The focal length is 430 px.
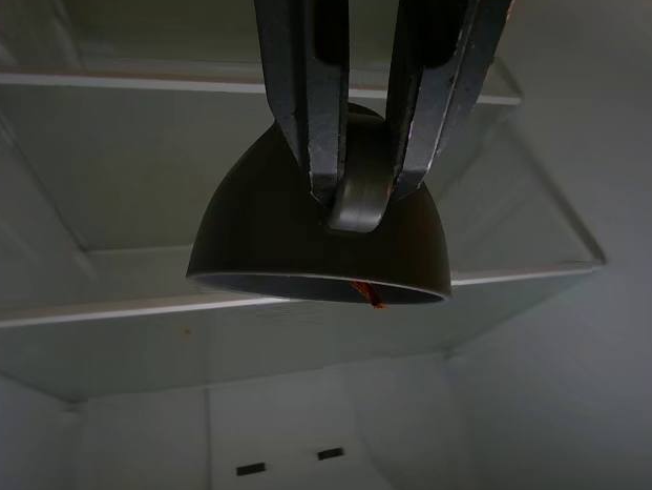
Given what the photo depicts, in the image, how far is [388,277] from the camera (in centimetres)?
10.7

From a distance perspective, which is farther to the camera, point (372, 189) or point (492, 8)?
point (372, 189)

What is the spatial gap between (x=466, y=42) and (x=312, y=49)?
22 millimetres

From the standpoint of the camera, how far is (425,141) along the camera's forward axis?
75 millimetres

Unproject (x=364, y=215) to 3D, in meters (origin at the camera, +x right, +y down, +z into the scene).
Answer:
(0.008, -0.006, 0.089)

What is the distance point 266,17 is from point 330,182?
31 millimetres

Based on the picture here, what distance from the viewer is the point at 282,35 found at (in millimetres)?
61

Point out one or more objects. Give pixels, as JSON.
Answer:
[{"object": "bowl", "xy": [260, 242]}]

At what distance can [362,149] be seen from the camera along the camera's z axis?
0.082m

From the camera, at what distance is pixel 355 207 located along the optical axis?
87 millimetres

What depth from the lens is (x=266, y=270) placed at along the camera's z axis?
10.6 centimetres

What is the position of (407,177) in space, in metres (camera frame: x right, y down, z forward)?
(0.016, -0.013, 0.083)

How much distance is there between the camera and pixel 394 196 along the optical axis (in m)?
0.094

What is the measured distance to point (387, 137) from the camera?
8.4cm

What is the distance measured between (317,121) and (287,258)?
4.2 cm
